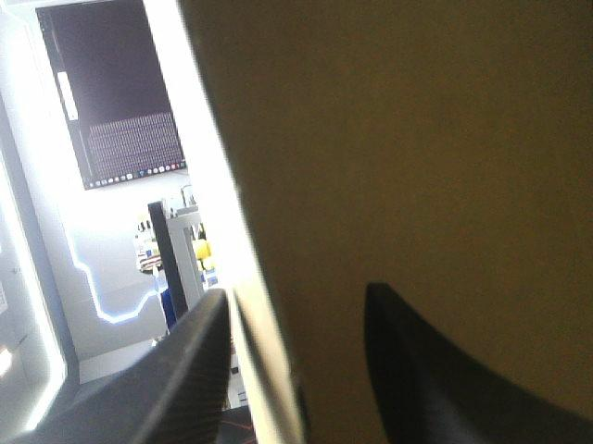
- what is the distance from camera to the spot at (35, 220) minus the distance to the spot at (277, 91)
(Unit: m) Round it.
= 4.1
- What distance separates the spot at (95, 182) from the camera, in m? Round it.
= 4.2
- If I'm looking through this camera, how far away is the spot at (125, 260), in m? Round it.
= 4.5
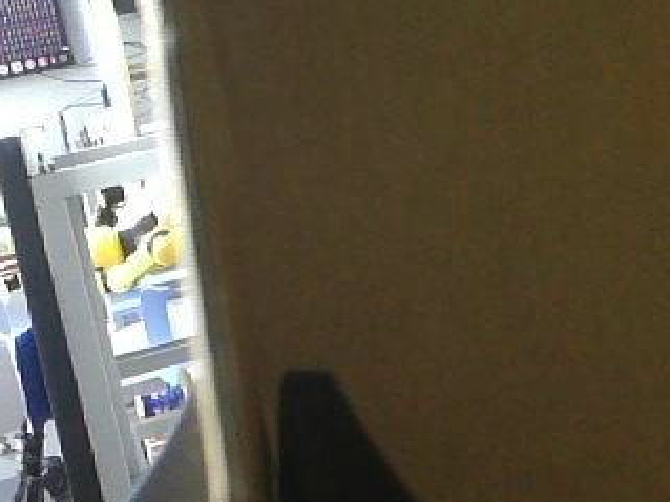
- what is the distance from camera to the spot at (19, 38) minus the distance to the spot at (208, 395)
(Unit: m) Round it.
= 4.2
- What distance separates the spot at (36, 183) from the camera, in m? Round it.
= 1.7
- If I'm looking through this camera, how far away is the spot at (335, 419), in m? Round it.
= 0.1
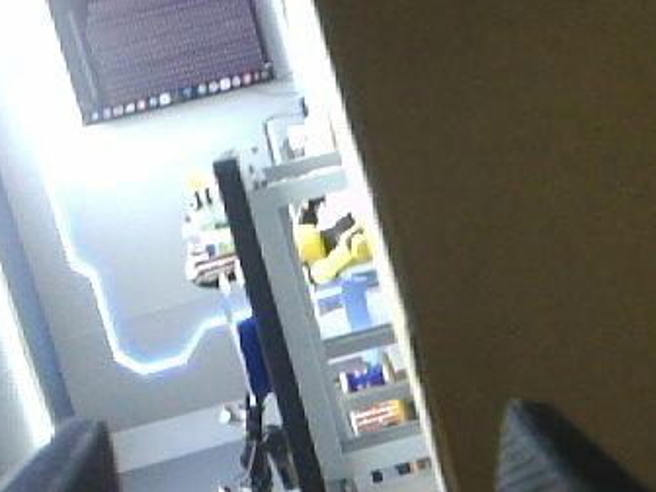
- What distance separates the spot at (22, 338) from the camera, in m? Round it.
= 4.7
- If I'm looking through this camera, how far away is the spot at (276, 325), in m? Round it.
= 1.9
